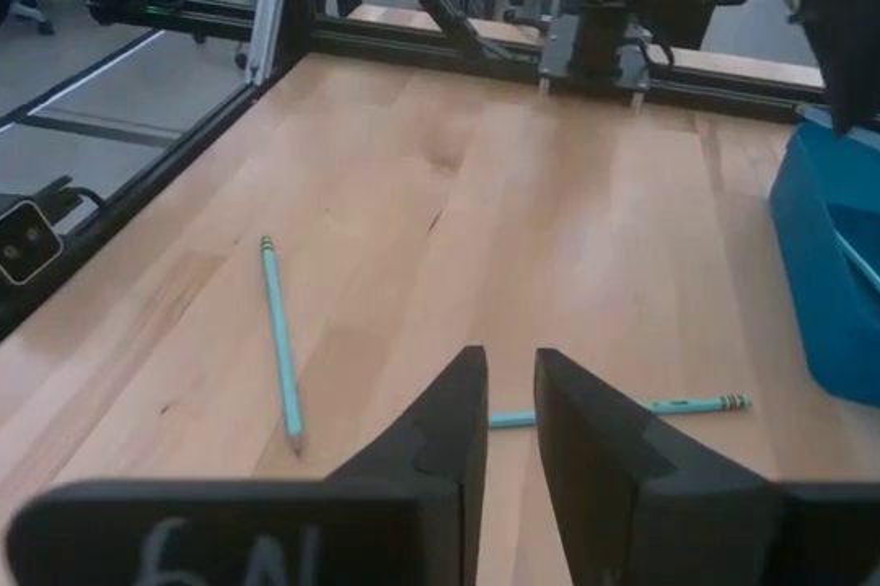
- whats the distance gripper tips -> the light-blue pencil @ (282, 349)
I need it in meters. Answer in JSON.
- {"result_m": 0.247}
